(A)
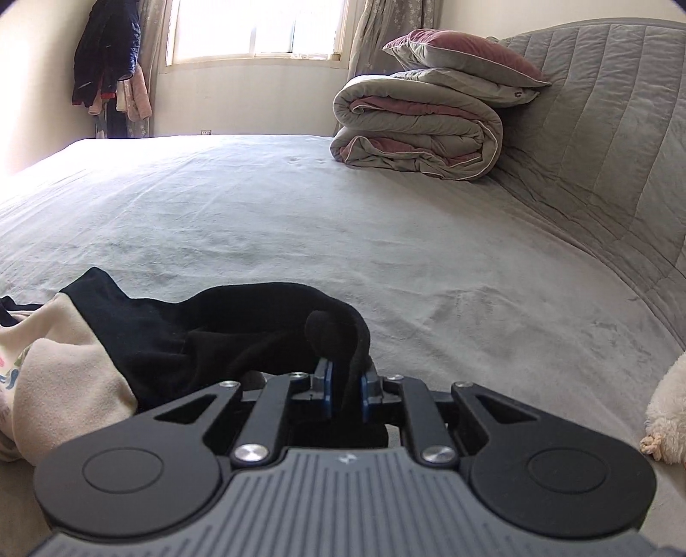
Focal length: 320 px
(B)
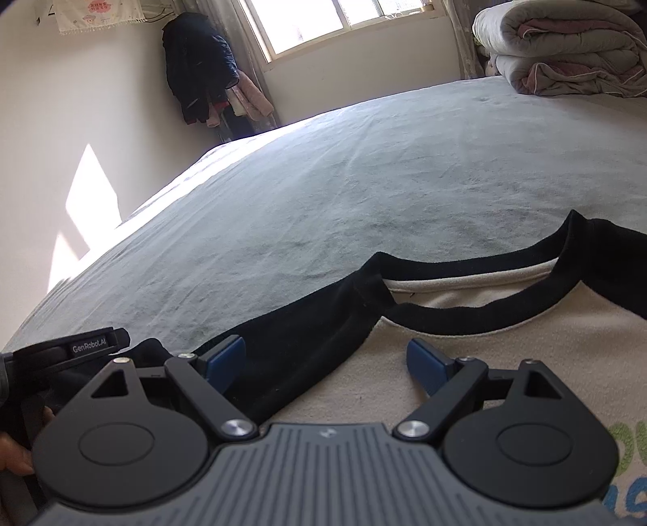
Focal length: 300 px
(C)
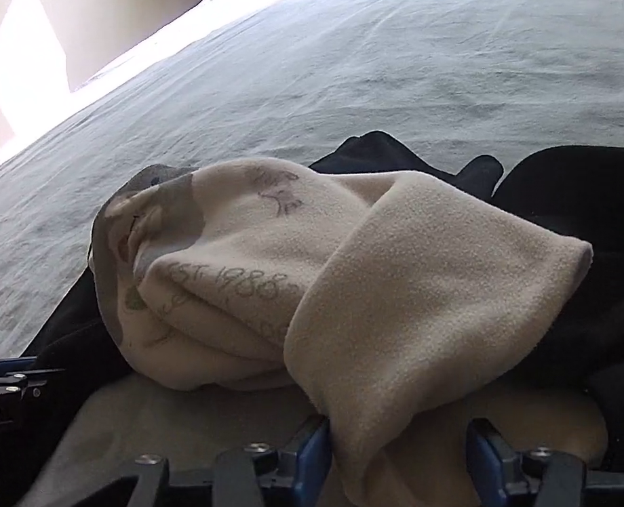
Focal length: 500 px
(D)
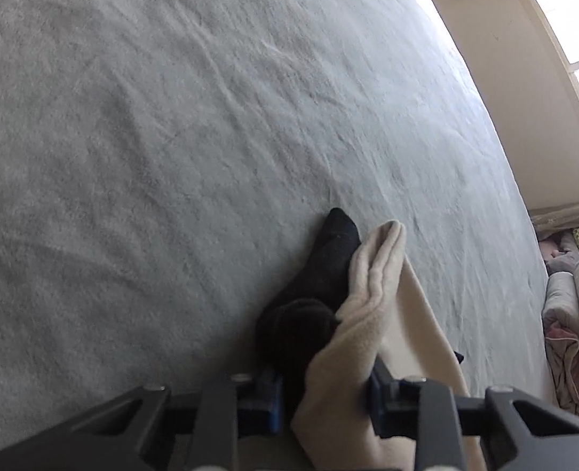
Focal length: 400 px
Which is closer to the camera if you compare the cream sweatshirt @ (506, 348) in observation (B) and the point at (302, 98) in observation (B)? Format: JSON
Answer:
{"result": "cream sweatshirt @ (506, 348) in observation (B)"}
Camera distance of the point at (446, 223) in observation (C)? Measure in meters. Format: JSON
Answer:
{"result_m": 0.147}
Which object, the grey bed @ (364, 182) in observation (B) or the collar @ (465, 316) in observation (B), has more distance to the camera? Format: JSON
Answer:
{"result": "grey bed"}
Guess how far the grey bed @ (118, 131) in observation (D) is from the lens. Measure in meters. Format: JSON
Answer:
{"result_m": 0.135}
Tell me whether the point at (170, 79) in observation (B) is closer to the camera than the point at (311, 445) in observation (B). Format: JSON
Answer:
{"result": false}
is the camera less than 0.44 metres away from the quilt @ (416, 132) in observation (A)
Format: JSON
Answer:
{"result": false}
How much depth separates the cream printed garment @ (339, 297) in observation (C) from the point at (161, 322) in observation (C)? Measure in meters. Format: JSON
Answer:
{"result_m": 0.061}
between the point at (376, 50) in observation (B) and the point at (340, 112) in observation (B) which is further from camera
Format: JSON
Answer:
{"result": "point at (376, 50) in observation (B)"}
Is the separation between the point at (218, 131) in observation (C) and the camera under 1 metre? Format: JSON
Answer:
{"result": true}
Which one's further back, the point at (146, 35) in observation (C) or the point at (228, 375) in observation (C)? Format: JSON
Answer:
{"result": "point at (146, 35) in observation (C)"}
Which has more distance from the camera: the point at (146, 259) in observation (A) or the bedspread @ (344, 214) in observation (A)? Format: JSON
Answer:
{"result": "bedspread @ (344, 214) in observation (A)"}
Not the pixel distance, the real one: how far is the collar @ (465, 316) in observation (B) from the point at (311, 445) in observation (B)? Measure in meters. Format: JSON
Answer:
{"result_m": 0.133}
